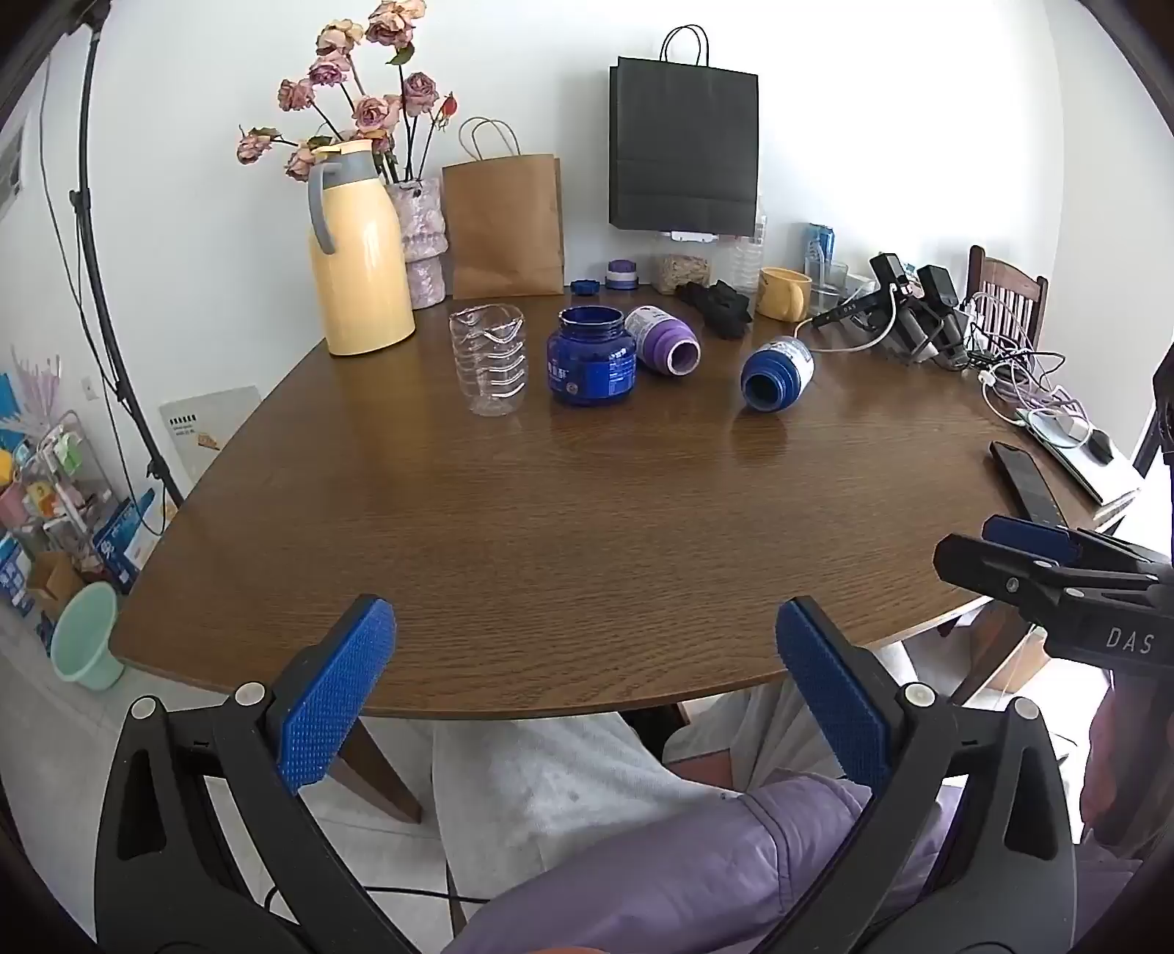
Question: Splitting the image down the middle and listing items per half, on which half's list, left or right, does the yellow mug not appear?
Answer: left

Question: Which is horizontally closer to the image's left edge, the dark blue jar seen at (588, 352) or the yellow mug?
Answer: the dark blue jar

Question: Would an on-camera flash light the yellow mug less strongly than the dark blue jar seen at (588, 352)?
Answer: yes

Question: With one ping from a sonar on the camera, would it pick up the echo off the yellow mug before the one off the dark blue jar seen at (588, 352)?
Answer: no

